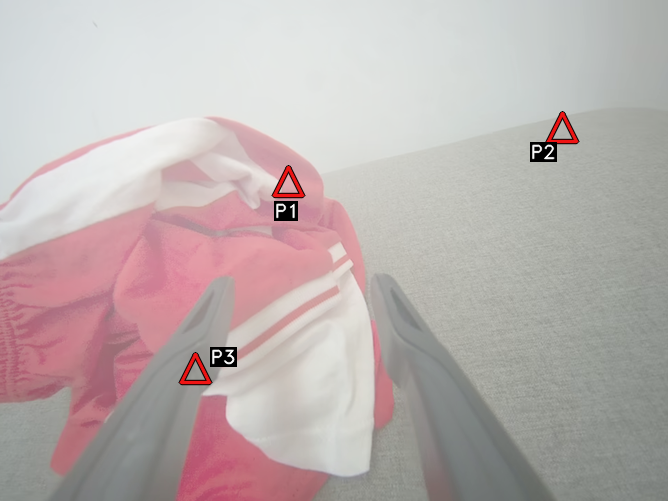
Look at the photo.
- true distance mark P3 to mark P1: 128 millimetres
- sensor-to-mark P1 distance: 188 millimetres
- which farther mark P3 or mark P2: mark P2
